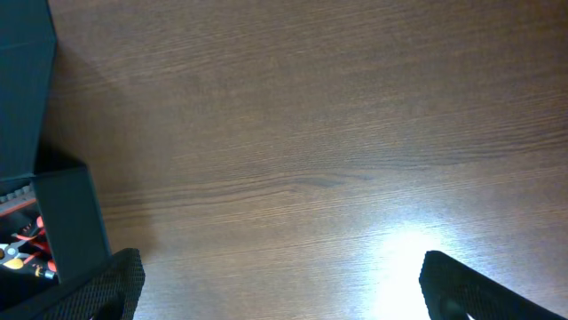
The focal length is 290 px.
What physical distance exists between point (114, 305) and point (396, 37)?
1.225ft

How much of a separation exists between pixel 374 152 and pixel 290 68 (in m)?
0.148

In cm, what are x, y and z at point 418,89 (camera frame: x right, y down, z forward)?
(16.8, -8.5, 35.1)

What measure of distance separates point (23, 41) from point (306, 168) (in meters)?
0.398

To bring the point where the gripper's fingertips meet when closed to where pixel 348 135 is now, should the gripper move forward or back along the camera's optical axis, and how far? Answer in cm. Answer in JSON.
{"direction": "forward", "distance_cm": 26.8}

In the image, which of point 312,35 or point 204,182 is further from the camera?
point 204,182

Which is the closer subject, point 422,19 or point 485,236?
point 422,19

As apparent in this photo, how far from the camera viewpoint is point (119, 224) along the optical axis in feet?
1.285

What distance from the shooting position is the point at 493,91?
1.139 ft

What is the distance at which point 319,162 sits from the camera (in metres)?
0.368

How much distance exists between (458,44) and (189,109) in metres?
0.339

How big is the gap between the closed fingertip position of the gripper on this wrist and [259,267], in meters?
0.317

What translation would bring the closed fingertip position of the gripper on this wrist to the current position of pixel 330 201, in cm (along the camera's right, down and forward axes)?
(6.4, 2.0, 27.9)

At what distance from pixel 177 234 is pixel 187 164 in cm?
9.8

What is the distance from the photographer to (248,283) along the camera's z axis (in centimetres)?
39.4

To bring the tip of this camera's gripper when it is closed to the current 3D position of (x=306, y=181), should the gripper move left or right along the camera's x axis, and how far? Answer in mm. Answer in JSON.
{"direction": "right", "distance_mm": 33}

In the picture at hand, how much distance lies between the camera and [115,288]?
0.260ft

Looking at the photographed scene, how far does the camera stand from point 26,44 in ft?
1.201

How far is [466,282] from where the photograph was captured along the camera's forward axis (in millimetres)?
73

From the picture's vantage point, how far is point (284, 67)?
1.167 feet

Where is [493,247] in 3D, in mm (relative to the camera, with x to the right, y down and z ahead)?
(276, 115, 371)

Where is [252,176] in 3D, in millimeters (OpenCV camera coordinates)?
(-37, 23, 375)

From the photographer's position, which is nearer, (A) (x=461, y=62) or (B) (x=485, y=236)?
(A) (x=461, y=62)

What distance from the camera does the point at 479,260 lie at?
0.375 m

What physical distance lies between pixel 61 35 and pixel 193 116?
0.197 meters
